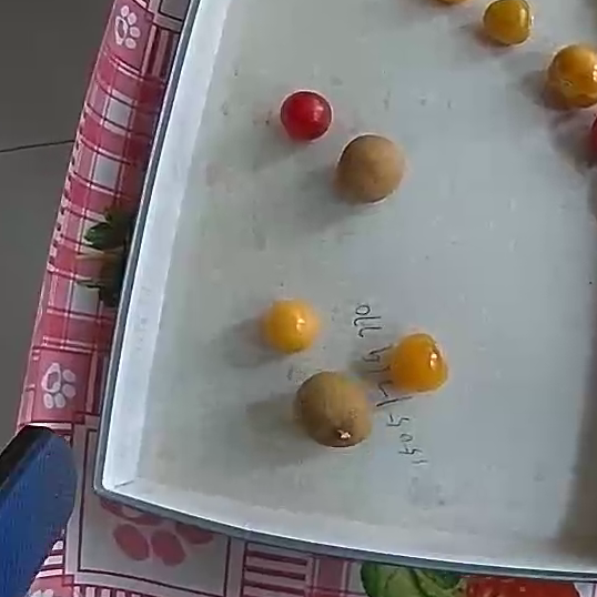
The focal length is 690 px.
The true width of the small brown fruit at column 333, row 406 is 3 centimetres.
